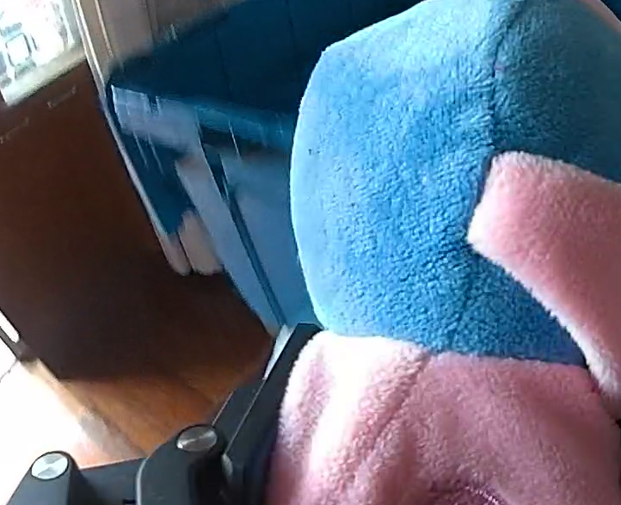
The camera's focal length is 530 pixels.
(1) Of the spot at pixel 354,218 and the spot at pixel 95,164, which sits deeper in the scene?
Solution: the spot at pixel 95,164
(2) i need the depth for the spot at pixel 552,495
(in cm)
Solution: 6.9 cm
(3) How distant is the spot at pixel 261,57 from the spot at pixel 95,164? (in cm)
Solution: 108.0 cm
(4) The spot at pixel 498,28 closer than the spot at pixel 261,57? Return a boolean.
Solution: true
(5) How far away from the viewer does the spot at pixel 359,486 sit? (in cm)
Solution: 7.8 cm
(6) Give the depth of the spot at pixel 508,58 relative to the camera. (in cm)
Solution: 7.7 cm
